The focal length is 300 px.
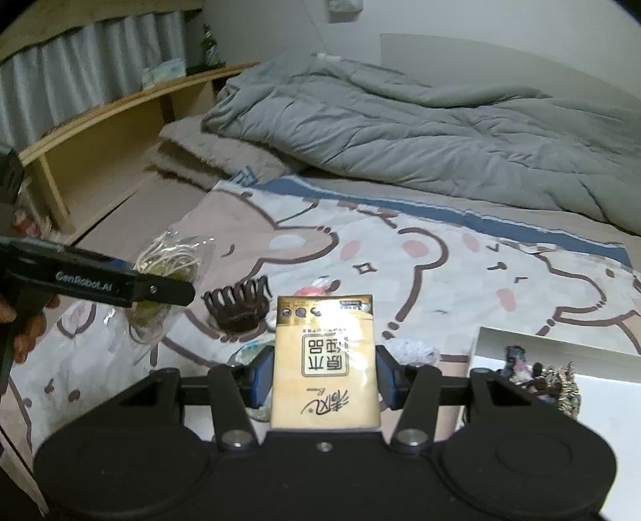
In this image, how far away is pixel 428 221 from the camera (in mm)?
506

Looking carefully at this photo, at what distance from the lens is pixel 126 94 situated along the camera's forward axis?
81.9 centimetres

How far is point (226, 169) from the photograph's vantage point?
701 mm

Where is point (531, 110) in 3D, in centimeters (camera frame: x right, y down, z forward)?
(65.1, -53.8, 67.2)

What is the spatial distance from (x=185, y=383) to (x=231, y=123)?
763mm

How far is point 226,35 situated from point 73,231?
113.7 cm

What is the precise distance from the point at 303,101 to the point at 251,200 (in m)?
0.358

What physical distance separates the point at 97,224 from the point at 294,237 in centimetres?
62.8

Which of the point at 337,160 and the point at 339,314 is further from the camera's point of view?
the point at 337,160

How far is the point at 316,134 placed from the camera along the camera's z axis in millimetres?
671

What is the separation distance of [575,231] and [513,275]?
0.293 meters

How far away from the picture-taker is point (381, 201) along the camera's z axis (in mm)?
591

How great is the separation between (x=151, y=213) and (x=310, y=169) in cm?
45.7

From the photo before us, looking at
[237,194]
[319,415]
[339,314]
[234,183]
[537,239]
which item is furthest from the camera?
[234,183]

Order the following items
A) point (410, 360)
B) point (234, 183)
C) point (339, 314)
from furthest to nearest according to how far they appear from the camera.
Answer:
1. point (234, 183)
2. point (410, 360)
3. point (339, 314)

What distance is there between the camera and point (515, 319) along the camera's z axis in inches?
13.62

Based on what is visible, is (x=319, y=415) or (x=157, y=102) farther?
(x=157, y=102)

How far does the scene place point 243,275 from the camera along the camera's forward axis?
0.467 metres

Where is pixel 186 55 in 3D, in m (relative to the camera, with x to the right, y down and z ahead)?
(-0.692, -1.089, 1.031)

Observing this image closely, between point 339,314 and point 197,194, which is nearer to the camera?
point 339,314

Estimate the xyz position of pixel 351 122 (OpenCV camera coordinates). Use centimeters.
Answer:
(6.1, -39.9, 69.0)

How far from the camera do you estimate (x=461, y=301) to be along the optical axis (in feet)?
1.253

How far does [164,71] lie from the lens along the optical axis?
789 mm
